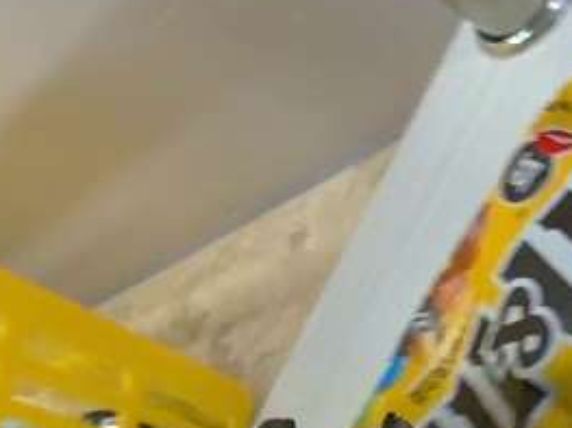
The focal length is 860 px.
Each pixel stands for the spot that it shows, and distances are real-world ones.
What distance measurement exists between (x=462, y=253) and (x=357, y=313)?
0.057 meters

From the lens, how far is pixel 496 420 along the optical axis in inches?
5.55

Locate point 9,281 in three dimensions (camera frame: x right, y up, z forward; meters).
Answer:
(-0.091, -0.023, 0.287)

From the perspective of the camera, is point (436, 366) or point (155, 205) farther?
point (155, 205)

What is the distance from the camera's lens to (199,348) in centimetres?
41.7

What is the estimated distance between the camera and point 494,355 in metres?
0.145

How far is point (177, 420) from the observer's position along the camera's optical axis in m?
0.317

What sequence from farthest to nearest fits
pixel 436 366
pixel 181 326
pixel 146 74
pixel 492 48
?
pixel 181 326 → pixel 146 74 → pixel 492 48 → pixel 436 366

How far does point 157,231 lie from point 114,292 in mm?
90

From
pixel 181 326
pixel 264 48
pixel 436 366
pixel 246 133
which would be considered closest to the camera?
pixel 436 366

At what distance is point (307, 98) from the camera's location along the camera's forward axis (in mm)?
348

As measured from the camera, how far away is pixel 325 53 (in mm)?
324

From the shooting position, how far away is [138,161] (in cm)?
40.8

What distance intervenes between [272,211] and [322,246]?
5.4cm

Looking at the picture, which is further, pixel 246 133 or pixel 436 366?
pixel 246 133

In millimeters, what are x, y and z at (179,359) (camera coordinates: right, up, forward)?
(-41, -56, 327)

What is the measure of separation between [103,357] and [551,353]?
0.204m

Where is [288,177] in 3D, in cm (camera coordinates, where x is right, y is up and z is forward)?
(0.1, 1.6, 39.5)

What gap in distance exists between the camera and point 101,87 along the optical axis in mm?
364

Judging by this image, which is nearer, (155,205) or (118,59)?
(118,59)

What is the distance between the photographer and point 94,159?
0.412 meters

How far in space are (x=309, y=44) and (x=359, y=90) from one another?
0.093 feet
